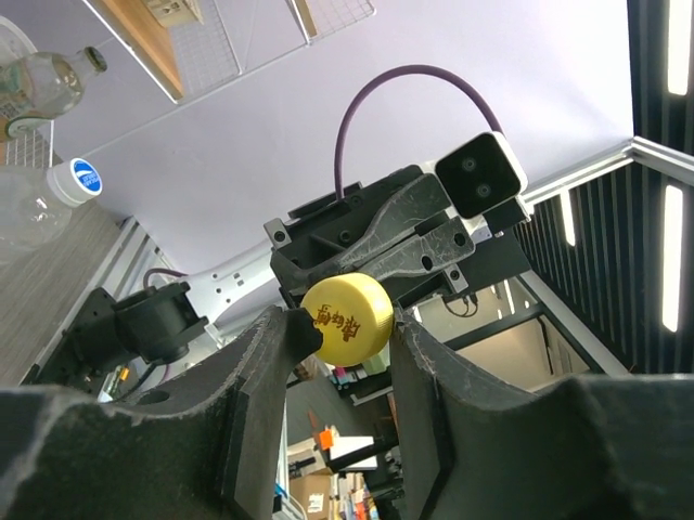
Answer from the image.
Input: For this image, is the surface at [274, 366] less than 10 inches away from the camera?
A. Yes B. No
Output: A
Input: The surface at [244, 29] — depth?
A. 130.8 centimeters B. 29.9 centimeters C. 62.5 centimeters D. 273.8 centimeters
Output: C
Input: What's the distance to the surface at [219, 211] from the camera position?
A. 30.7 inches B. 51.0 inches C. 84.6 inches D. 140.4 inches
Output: A
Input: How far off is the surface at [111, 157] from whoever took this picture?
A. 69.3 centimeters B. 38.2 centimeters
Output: A
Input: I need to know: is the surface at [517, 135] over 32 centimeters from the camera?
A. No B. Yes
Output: B
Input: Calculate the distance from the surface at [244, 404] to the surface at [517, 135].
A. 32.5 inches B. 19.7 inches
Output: A
